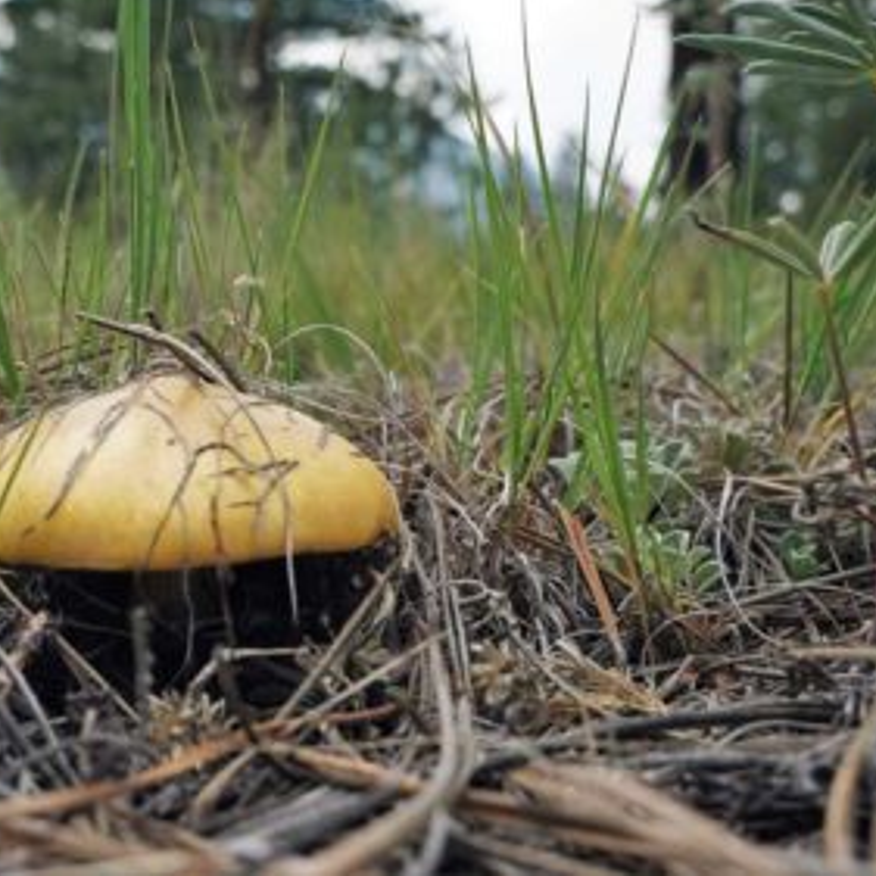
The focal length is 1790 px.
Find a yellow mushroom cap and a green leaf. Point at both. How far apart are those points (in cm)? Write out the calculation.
Yellow mushroom cap: pixel (173, 484), depth ≈ 32.3 cm
Green leaf: pixel (771, 51), depth ≈ 33.6 cm
Difference across the image ≈ 13.8 cm
Depth difference = 33.6 - 32.3 = 1.3 cm
Total distance = sqrt(difference across the image^2 + depth difference^2) = sqrt(13.8^2 + 1.3^2) = 13.9 cm
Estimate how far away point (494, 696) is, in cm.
33.6
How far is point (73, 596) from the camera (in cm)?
36.7
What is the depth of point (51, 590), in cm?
37.0
